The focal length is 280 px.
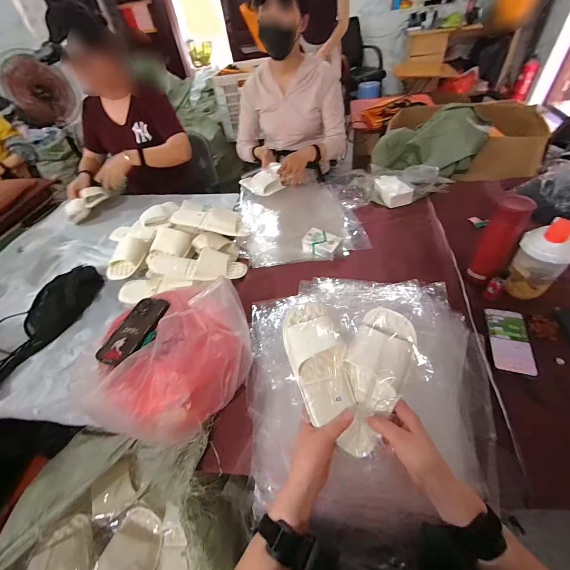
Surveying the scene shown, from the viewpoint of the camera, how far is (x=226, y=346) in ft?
1.759

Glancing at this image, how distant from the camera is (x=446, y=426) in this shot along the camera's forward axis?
1.621 ft

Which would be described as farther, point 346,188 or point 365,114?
point 365,114

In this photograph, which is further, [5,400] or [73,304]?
[73,304]

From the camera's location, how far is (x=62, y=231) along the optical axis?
117.8 cm

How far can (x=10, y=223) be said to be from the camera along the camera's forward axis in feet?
4.110

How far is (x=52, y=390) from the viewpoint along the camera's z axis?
2.120 feet

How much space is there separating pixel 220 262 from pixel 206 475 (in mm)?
528

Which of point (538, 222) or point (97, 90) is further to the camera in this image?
point (97, 90)

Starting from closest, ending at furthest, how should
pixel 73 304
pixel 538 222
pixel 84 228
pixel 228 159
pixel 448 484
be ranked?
pixel 448 484
pixel 73 304
pixel 538 222
pixel 84 228
pixel 228 159

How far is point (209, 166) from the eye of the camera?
165.2 cm

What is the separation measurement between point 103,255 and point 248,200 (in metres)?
0.584

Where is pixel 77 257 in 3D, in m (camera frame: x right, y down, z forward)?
(-0.762, -0.100, 1.013)

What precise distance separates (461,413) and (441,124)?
1.497 meters

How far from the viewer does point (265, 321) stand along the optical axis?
2.328ft

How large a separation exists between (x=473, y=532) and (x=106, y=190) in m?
1.566

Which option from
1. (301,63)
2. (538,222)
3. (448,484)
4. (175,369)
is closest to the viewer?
(448,484)

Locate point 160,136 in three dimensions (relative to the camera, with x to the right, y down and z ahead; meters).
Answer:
(-0.590, -0.700, 1.301)

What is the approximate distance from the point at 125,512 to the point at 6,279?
943mm

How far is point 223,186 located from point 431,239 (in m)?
1.920

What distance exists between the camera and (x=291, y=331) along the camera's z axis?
0.500 meters

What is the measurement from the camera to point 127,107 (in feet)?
3.929

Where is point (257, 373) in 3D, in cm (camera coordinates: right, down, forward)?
(-6.0, 19.2, 60.0)
